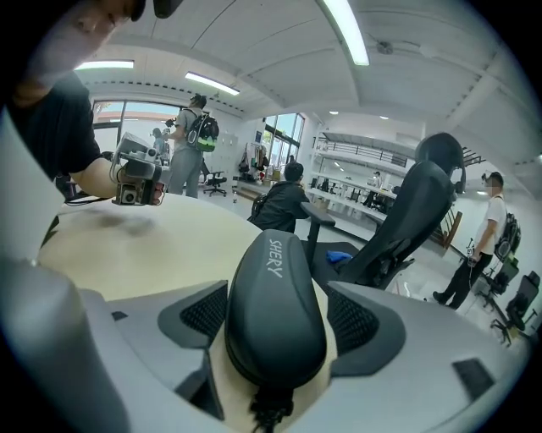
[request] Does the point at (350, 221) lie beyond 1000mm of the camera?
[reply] yes
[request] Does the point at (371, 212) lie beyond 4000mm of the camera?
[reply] no
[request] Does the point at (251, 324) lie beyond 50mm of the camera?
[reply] yes
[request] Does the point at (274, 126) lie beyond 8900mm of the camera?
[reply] no
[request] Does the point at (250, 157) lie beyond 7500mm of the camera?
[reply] no
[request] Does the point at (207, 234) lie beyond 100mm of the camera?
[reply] yes
